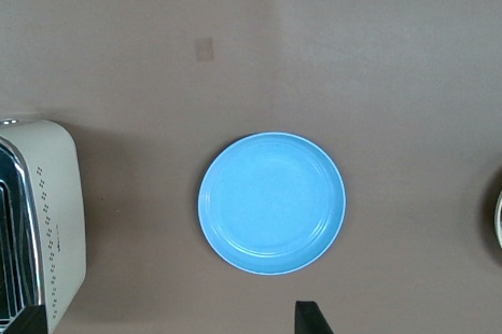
Input: Is the toaster at (52,214) within 50 centimetres of the gripper's fingertips in a straight line?
1: No
2: Yes
Output: 2: Yes
Input: If the goal is alignment with the blue plate at (272,203), is the correct sideways move for the gripper right or left?
1: right
2: left
Output: 1: right
